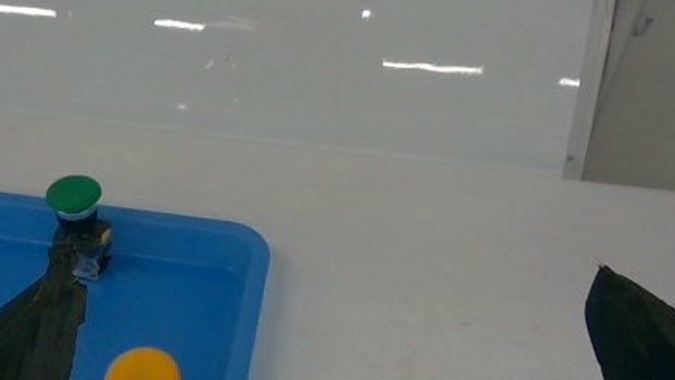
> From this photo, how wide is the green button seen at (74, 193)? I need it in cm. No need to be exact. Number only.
4
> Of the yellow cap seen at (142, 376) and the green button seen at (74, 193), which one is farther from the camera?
green button
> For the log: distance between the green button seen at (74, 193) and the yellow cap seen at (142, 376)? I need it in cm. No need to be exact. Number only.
16
